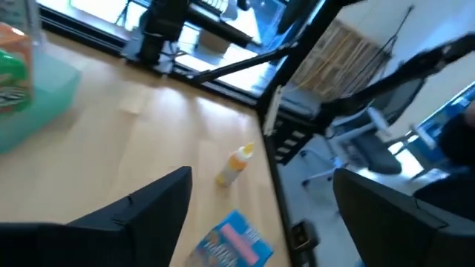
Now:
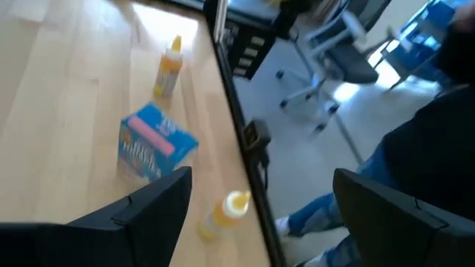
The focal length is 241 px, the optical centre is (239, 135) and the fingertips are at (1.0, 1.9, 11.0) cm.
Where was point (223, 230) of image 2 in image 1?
out of view
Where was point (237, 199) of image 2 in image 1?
out of view
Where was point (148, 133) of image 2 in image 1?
[236, 240]
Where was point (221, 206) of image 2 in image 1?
out of view
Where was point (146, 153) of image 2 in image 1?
[228, 256]
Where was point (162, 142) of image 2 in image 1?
[247, 250]
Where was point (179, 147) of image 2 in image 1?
[260, 256]
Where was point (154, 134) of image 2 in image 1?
[241, 242]
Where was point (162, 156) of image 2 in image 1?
[245, 263]
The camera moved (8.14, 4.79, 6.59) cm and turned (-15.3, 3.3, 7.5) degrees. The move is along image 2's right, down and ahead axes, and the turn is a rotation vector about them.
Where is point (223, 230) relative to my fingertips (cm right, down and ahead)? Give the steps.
In image 1: out of view, so can't triangulate
Estimated depth ≈ 29.4 cm
Right of the camera = (x - centre x) * depth / focal length = (223 - 239) * 29.4 / 241 = -2.0 cm
Down from the camera = (y - centre y) * depth / focal length = (230 - 135) * 29.4 / 241 = 11.6 cm
Offset = (right, down, depth) - fingertips = (-2.0, 11.6, 29.4) - (1.0, 1.9, 11.0) = (-3.0, 9.7, 18.4) cm
Between the fingers? no
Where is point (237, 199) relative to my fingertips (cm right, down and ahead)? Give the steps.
In image 1: out of view, so can't triangulate
Estimated depth ≈ 26.7 cm
Right of the camera = (x - centre x) * depth / focal length = (237 - 239) * 26.7 / 241 = -0.2 cm
Down from the camera = (y - centre y) * depth / focal length = (199 - 135) * 26.7 / 241 = 7.1 cm
Offset = (right, down, depth) - fingertips = (-0.2, 7.1, 26.7) - (1.0, 1.9, 11.0) = (-1.2, 5.2, 15.7) cm
Between the fingers? no
